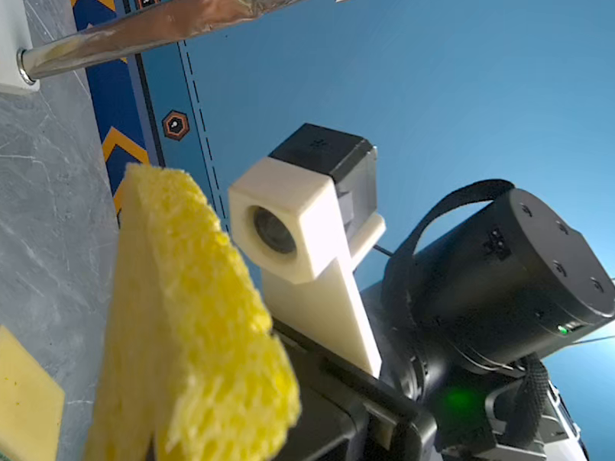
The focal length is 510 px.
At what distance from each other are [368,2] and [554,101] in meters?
0.291

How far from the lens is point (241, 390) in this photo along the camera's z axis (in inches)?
3.05

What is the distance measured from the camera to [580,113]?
0.813 metres

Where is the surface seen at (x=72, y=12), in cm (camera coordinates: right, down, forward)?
(-35.1, -30.5, 68.4)

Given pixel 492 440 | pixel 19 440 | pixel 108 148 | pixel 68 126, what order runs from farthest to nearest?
pixel 108 148 > pixel 68 126 > pixel 19 440 > pixel 492 440

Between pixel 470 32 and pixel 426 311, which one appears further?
pixel 470 32

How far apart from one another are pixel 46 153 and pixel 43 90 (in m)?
0.079

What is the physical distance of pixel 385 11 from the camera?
2.579 ft

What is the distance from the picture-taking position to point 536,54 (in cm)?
80.0

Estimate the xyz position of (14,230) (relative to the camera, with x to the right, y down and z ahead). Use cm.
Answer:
(-28.0, 0.2, 45.2)

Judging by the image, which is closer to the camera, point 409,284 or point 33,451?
point 409,284

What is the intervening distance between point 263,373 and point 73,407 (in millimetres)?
525

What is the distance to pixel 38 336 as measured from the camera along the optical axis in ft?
1.547

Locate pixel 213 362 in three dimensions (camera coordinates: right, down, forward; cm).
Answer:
(-1.4, 1.8, 7.8)

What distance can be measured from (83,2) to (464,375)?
0.752m

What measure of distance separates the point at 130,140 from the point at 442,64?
0.492m

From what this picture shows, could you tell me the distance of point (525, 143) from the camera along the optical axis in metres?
0.818

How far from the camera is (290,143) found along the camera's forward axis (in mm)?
181

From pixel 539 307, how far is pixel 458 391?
81mm

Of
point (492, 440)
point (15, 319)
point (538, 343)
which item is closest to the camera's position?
point (538, 343)

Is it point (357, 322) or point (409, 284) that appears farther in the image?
point (409, 284)

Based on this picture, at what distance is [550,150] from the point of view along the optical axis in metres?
0.820

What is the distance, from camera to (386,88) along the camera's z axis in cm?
80.4
